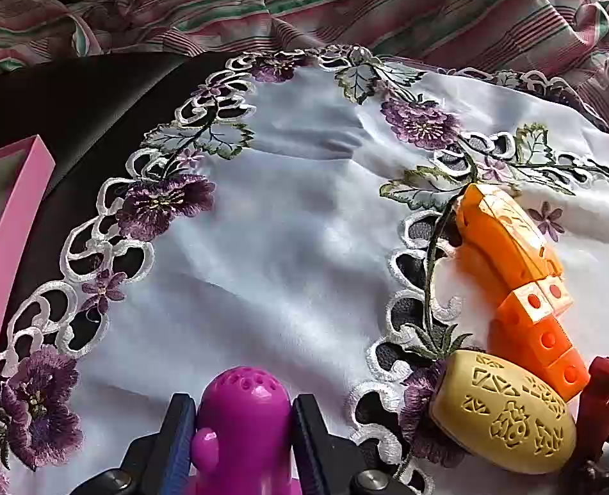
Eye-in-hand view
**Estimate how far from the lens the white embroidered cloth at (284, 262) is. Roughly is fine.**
8 inches

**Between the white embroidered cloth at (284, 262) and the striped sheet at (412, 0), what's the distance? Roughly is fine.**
18 inches

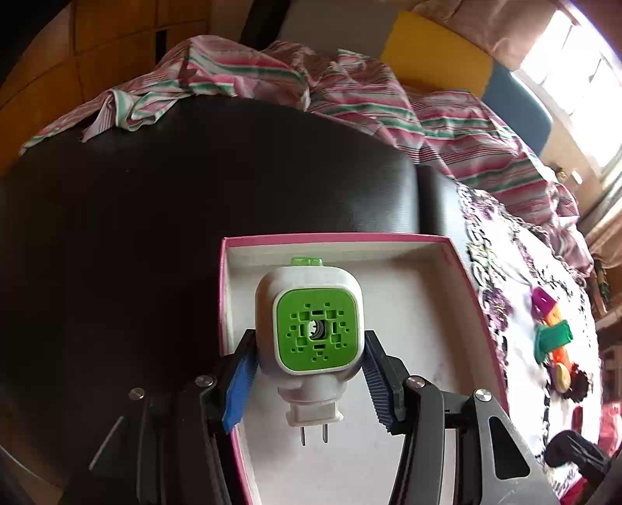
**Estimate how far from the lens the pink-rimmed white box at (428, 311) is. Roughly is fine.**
7 inches

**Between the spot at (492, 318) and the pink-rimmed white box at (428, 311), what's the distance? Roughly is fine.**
4 inches

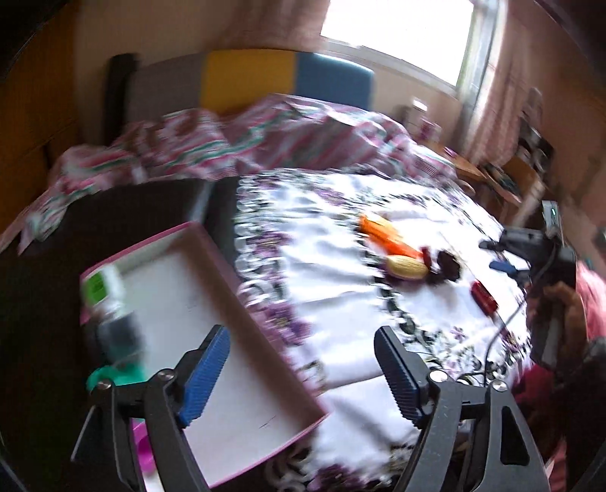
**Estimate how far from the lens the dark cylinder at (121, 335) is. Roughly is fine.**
7 inches

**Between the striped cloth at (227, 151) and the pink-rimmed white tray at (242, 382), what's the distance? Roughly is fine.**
24 inches

